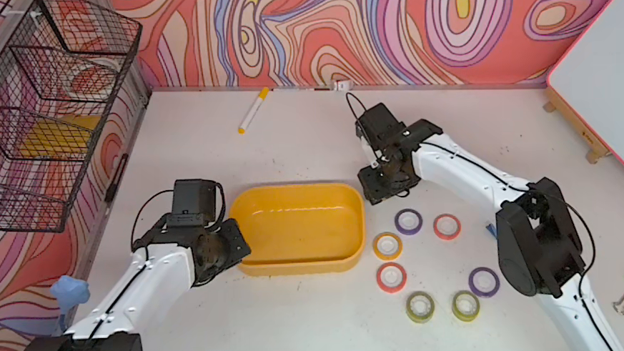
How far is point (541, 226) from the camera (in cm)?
69.6
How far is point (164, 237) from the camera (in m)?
0.643
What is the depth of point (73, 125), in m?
0.709
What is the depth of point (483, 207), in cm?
67.7
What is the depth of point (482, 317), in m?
0.886
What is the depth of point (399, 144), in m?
0.785
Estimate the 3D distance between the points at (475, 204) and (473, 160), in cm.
6.0
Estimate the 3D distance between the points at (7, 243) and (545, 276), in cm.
79.8
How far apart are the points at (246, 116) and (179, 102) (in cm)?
18.4
